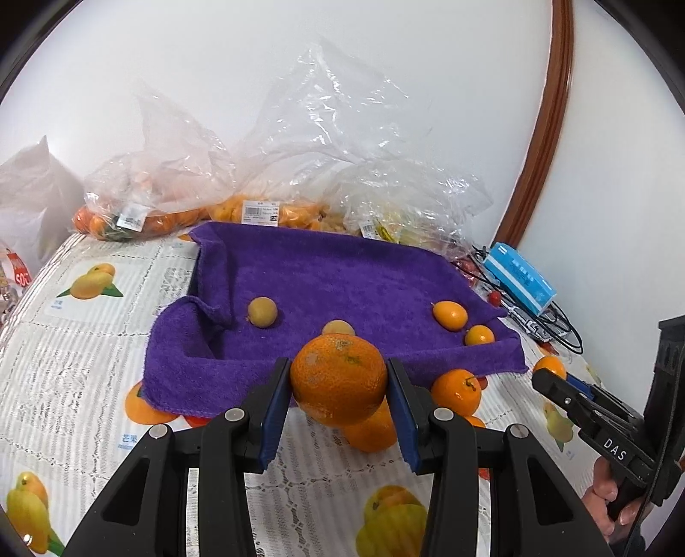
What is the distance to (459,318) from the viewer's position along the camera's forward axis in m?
0.277

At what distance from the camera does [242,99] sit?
12.96 inches

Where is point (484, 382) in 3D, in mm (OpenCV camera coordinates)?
(155, 90, 238)

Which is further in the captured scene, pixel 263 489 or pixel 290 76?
pixel 290 76

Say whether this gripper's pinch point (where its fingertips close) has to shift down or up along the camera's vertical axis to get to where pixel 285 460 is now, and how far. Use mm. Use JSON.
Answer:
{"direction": "down", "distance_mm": 65}

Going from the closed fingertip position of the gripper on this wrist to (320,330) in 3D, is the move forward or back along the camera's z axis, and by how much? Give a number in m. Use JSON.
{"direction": "forward", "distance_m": 0.103}

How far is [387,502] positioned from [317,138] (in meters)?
0.284

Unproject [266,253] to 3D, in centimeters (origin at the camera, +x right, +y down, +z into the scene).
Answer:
(-8.6, -5.3, 30.3)

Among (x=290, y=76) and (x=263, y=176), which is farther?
(x=263, y=176)

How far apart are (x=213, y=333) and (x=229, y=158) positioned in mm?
181

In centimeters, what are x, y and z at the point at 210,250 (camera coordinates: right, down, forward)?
(-12.2, -4.5, 22.7)

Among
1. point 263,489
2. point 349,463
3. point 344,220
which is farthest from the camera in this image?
point 344,220

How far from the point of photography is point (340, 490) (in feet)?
0.421

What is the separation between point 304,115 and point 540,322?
1.533ft

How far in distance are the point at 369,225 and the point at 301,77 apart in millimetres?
230

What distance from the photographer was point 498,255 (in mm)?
439

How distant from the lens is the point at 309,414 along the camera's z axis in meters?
0.102

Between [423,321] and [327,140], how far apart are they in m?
0.216

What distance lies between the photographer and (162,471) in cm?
4.7

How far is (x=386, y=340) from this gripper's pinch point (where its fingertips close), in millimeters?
125

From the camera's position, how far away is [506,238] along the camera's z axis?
637mm

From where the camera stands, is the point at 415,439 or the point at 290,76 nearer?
the point at 415,439

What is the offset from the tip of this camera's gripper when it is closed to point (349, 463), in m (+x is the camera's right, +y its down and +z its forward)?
(0.008, 0.072, 0.015)

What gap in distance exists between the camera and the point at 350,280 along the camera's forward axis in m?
0.318

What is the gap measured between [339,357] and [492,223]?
2.439ft

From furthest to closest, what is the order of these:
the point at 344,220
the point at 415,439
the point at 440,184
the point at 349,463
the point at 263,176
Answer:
the point at 344,220, the point at 263,176, the point at 440,184, the point at 349,463, the point at 415,439

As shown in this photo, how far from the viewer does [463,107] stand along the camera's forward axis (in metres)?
0.419
